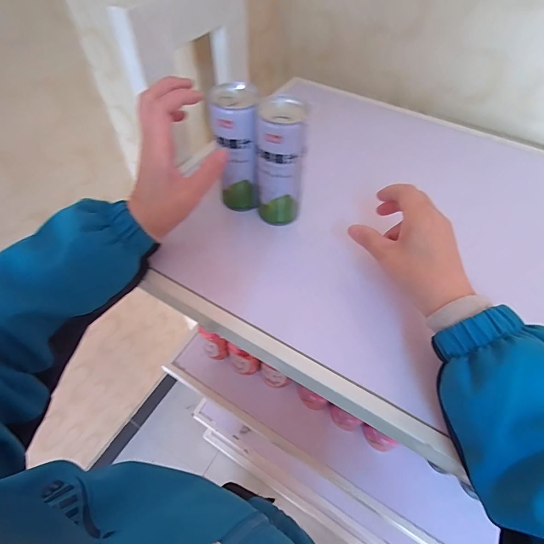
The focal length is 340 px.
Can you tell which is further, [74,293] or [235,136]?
[235,136]

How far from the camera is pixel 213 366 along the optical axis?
2.222ft

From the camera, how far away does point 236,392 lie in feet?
2.170

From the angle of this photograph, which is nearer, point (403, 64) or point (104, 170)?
point (403, 64)

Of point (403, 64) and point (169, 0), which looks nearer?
point (169, 0)

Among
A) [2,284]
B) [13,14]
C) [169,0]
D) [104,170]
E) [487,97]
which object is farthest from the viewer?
[104,170]

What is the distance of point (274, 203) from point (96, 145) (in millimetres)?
465

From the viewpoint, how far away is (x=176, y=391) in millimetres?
1348

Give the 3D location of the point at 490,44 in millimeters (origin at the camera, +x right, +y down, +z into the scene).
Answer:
(321, -334, 503)

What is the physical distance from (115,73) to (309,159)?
37.9 centimetres

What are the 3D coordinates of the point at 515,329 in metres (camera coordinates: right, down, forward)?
(0.171, 0.041, 0.241)

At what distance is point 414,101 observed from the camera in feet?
1.999

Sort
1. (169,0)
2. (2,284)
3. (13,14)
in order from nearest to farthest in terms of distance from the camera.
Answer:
1. (2,284)
2. (169,0)
3. (13,14)

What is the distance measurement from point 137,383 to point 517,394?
1.182 meters

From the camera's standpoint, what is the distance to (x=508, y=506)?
0.704 feet

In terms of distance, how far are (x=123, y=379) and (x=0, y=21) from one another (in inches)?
37.32

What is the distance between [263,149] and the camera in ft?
1.099

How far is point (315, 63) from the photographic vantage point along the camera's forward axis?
0.645 metres

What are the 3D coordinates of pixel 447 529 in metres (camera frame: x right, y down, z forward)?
(0.271, 0.399, 0.531)

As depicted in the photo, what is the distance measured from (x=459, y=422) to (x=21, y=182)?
2.181ft

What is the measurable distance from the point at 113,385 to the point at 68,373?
235mm

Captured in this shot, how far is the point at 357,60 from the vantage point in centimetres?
60.7

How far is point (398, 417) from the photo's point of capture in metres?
0.287
